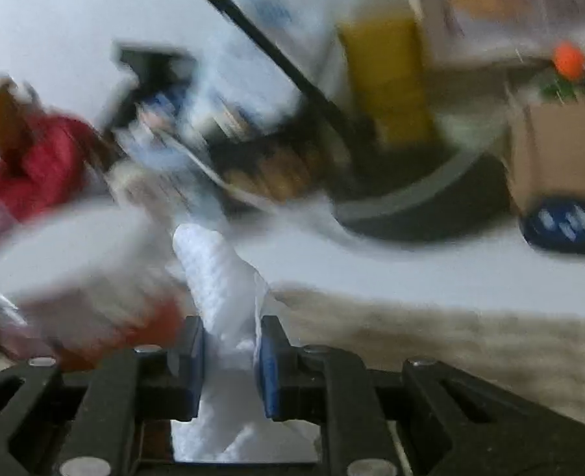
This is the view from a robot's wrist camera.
**What depth does the camera see the point at (563, 31) at (inches)? Just the number.**
15.3

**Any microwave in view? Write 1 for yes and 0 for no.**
0

**Point to a paper towel.**
(220, 271)

**Can you see the container? Write 1 for yes and 0 for no.**
1

